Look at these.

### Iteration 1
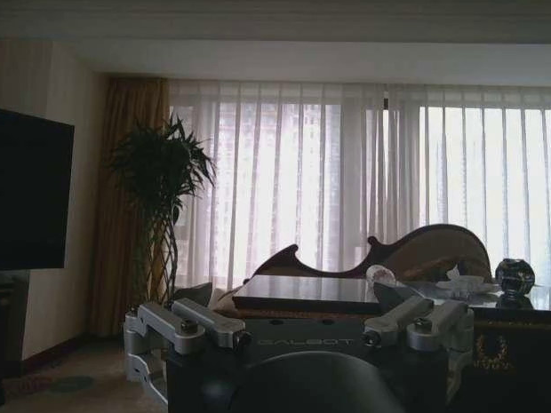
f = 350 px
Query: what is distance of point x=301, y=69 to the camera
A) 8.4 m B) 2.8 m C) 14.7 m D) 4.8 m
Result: B) 2.8 m
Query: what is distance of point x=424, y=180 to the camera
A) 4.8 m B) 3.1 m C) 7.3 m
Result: B) 3.1 m
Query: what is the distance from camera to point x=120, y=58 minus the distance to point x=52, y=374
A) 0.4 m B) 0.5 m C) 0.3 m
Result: A) 0.4 m
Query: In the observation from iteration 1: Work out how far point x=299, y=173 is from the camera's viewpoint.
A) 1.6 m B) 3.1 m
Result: B) 3.1 m

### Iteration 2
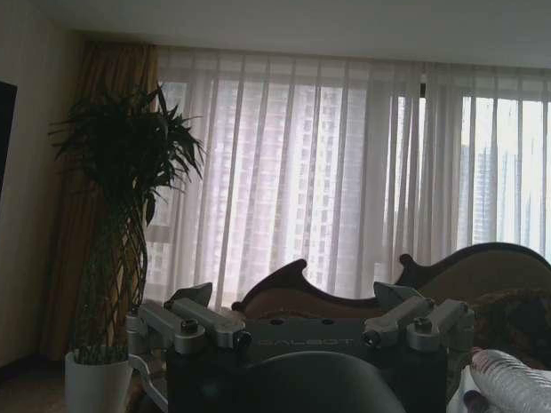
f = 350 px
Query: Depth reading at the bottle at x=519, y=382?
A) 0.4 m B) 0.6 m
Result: A) 0.4 m
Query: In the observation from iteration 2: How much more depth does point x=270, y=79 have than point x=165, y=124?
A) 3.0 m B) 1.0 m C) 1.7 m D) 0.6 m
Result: B) 1.0 m

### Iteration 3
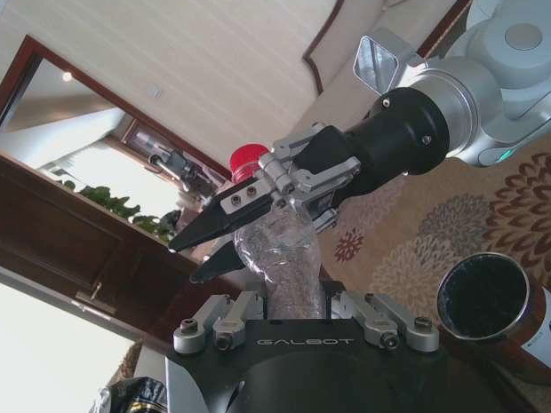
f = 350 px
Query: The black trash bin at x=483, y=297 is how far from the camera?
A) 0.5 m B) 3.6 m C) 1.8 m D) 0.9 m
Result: D) 0.9 m
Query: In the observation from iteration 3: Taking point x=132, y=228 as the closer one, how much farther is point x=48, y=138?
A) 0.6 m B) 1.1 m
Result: B) 1.1 m
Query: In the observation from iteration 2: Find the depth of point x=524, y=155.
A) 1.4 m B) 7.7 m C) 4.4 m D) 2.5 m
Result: D) 2.5 m
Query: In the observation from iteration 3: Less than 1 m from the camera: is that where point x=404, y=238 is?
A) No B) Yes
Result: A) No
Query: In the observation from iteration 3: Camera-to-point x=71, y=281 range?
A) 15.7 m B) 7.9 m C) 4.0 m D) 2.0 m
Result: D) 2.0 m
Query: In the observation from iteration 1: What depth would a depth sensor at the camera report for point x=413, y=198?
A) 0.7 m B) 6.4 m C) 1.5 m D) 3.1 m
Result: D) 3.1 m
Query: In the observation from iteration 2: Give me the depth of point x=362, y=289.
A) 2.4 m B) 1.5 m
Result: A) 2.4 m
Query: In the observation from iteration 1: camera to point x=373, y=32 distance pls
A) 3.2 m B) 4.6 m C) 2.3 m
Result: C) 2.3 m
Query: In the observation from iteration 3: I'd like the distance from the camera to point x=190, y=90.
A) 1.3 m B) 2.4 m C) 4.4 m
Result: B) 2.4 m
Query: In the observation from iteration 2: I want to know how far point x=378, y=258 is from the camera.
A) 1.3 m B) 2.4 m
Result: B) 2.4 m
